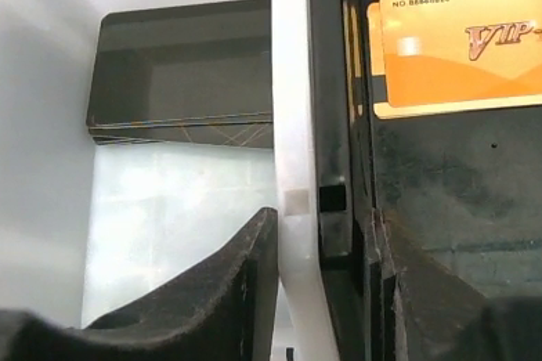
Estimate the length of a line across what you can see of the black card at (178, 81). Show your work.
Physical size ≈ 5.8 cm
Edges: (177, 8), (180, 142)
Size in pixels = √((180 − 177)² + (142 − 8)²) = 134 px
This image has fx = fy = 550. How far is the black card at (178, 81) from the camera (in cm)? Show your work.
Depth = focal length × physical size / size in pixels = 550 × 5.8 / 134 = 23.8 cm
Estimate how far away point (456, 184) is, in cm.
21.6
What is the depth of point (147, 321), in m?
0.07
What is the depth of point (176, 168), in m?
0.23
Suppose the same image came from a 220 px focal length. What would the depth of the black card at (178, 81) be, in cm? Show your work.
Depth = focal length × physical size / size in pixels = 220 × 5.8 / 134 = 9.5 cm
